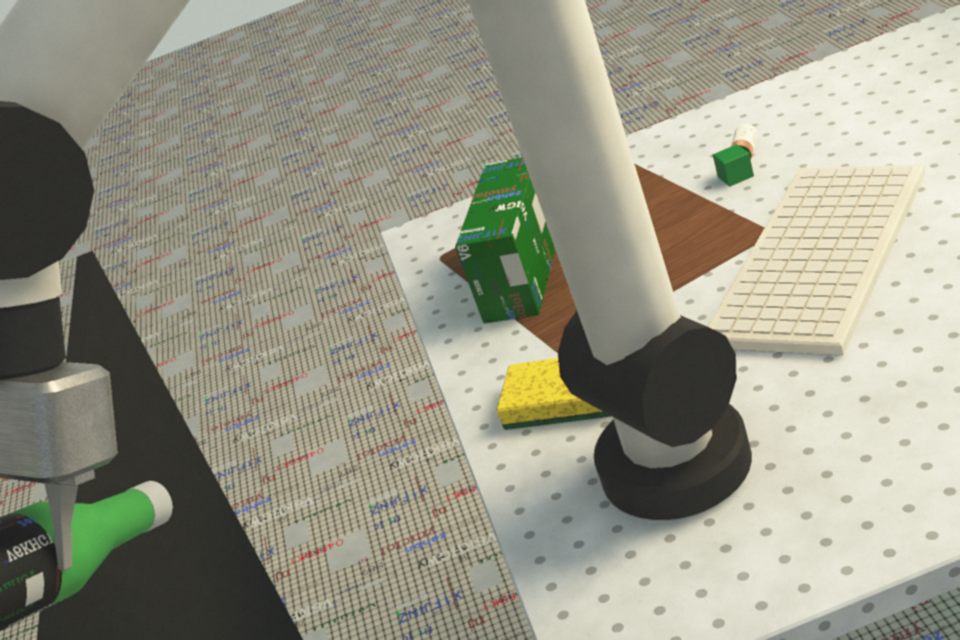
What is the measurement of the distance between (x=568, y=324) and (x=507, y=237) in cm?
27.4

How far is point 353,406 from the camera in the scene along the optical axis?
2.922 meters

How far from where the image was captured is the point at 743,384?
1.132 m

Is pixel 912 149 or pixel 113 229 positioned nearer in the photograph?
pixel 912 149

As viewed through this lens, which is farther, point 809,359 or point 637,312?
point 809,359

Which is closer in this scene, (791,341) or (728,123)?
(791,341)

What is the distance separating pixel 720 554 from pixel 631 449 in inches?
4.27

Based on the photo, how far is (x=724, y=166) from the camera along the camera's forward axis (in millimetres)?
1409

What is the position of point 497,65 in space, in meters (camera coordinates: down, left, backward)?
(-0.166, -0.011, -0.854)

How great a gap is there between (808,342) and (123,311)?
2.743 feet

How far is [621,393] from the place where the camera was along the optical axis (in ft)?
3.172

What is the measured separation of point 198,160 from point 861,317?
3.622 metres

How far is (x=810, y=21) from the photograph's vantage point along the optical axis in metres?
3.885

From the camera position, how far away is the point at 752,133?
1.466 m

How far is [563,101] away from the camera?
0.851m

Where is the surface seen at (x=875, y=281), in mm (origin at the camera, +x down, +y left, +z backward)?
(-35, -361, -1190)

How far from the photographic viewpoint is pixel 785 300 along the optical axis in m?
1.186
